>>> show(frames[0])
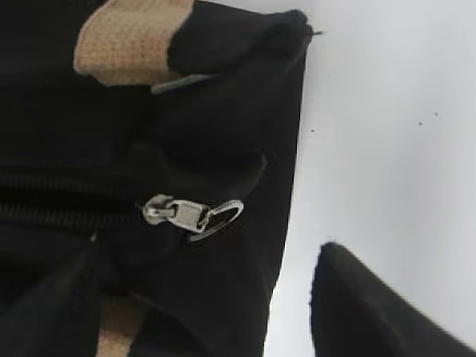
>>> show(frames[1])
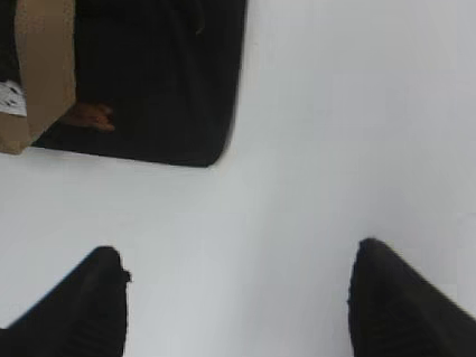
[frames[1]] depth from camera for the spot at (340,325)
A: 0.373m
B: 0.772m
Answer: A
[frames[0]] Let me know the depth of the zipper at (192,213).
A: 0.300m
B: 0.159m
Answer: B
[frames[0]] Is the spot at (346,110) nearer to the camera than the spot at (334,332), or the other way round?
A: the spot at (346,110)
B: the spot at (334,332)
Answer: B
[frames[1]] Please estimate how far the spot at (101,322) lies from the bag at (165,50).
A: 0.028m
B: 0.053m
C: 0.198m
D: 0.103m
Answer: C
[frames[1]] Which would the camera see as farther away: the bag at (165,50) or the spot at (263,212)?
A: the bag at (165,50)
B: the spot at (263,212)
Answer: B
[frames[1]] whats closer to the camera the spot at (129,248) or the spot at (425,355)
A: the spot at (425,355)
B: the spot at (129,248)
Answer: A
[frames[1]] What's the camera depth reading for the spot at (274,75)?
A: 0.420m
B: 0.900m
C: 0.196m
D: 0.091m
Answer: A
